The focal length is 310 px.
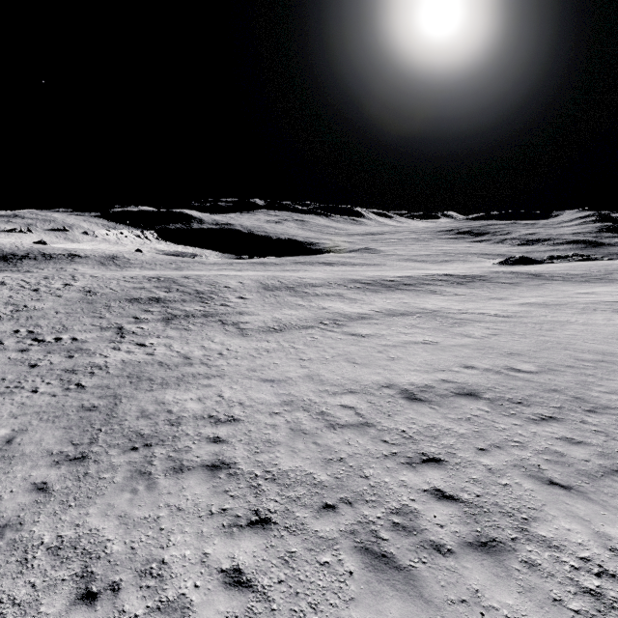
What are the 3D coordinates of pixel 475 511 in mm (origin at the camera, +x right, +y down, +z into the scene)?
(3165, 3844, 5871)

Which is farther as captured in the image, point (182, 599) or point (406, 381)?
point (406, 381)

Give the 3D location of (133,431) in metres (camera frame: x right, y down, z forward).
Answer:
(-5.45, 3.80, 9.62)

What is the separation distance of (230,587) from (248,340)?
14.3 m

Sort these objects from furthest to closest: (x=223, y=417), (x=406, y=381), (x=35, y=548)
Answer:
(x=406, y=381) > (x=223, y=417) > (x=35, y=548)

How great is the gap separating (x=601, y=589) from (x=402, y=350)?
11232mm

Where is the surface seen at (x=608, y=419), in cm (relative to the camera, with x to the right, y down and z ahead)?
(820, 302, 845)

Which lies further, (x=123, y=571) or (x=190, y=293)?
(x=190, y=293)

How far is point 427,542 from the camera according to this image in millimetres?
5332

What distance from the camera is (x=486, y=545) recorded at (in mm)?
5207

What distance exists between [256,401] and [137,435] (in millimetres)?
3744

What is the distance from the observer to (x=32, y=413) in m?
11.2

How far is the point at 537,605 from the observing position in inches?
169

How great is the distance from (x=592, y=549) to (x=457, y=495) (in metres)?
2.03

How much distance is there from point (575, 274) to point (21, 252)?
379 feet

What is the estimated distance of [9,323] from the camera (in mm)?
22078

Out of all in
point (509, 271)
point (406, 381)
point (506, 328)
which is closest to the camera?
point (406, 381)

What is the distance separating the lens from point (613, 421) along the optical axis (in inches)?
329

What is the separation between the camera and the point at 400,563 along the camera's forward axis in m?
5.01

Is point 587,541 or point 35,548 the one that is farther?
point 35,548

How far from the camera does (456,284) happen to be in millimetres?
37656

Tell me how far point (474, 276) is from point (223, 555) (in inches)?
1766

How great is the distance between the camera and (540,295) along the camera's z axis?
30.3m
